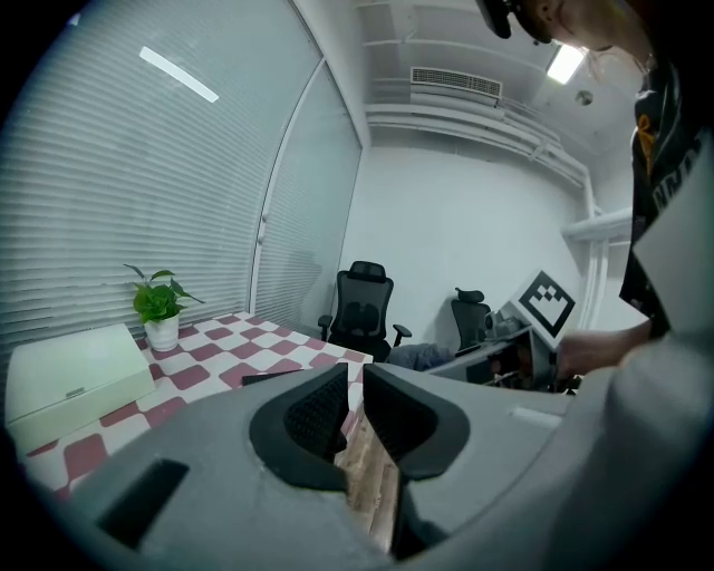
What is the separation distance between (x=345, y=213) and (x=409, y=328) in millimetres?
1461

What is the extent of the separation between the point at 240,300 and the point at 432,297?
69.45 inches

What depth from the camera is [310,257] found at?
1.225m

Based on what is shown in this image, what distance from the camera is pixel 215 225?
1.656 feet

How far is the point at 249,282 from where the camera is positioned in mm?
715

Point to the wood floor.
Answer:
(365, 470)

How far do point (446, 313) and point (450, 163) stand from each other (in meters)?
1.854

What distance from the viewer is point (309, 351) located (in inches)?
19.35

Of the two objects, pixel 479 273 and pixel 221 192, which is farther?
pixel 479 273

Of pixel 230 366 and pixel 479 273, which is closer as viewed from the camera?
pixel 230 366

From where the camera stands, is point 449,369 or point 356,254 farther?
point 356,254

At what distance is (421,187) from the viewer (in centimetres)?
174.5

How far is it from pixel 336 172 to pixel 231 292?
1.248m

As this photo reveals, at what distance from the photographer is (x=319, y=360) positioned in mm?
456

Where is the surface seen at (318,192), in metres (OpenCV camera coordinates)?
(-0.279, -0.654, 1.123)

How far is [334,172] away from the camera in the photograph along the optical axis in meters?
1.264

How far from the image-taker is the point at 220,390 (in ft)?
0.832

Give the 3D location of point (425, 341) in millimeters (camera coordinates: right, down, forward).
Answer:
(799, 696, 1820)
